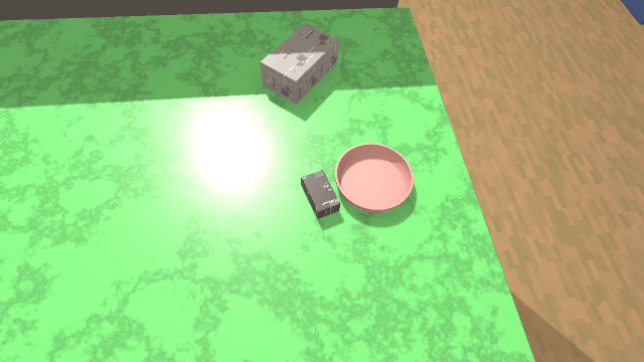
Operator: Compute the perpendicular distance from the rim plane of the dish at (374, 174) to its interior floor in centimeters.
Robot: 1.9
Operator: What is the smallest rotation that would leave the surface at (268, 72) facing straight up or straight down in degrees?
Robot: 89
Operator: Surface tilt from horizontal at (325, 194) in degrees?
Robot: 0
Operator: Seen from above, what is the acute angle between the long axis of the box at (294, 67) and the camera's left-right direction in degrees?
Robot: 55
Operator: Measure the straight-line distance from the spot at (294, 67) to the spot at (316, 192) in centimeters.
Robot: 20.8
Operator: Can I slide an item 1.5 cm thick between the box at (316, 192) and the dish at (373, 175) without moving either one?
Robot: No
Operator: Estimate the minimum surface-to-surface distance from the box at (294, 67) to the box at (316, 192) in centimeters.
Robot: 14.3
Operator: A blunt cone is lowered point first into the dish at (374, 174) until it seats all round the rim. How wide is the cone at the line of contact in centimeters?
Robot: 10.5
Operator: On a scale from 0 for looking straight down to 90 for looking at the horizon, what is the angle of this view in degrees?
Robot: 31
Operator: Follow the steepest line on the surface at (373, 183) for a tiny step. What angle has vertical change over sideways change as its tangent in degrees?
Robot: 0
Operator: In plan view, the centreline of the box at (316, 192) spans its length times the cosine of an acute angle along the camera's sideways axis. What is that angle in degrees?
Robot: 66
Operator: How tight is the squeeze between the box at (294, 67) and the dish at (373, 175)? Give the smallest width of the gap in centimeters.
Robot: 12.8
